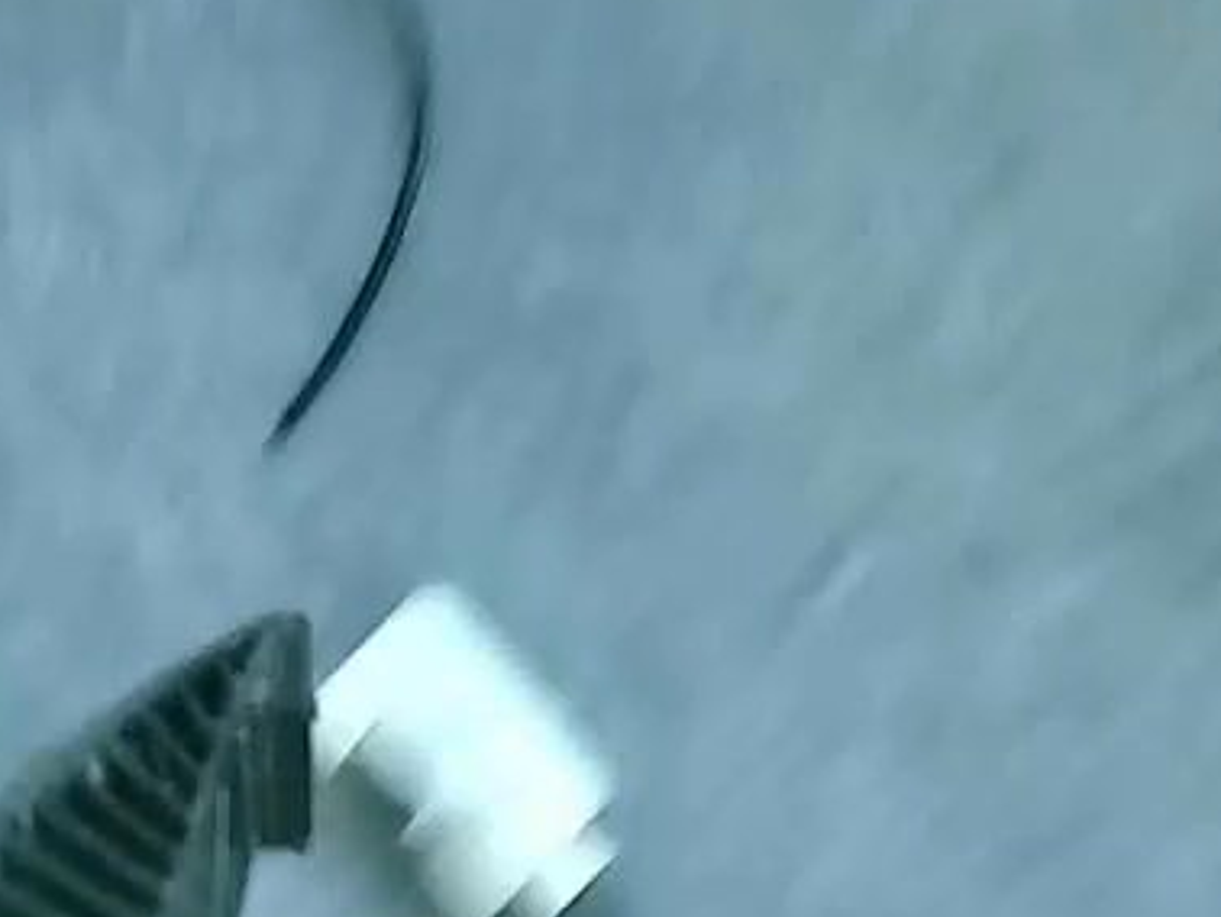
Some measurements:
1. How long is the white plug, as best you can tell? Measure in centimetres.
5.6 centimetres.
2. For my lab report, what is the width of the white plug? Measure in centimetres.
3.7 centimetres.
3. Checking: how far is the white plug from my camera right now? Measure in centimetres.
24.7 centimetres.
